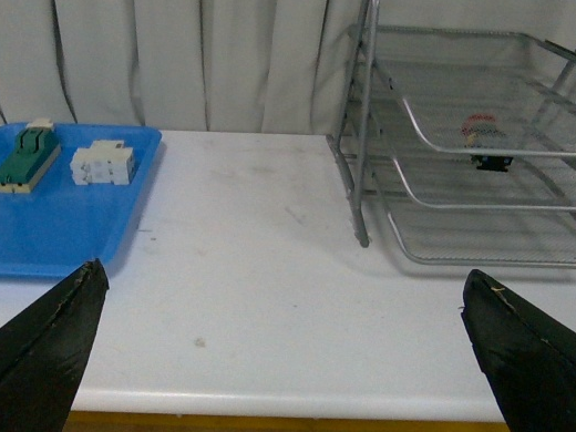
> Give me the width of the white terminal block located at [106, 161], please.
A: 2.1 inches B: 3.3 inches
B
> Depth of the rack from the viewer?
A: 12.0 inches B: 23.1 inches
B
> Please determine how far apart the rack located at [515, 194] and the white terminal block located at [106, 161] are.
A: 21.6 inches B: 11.1 inches
A
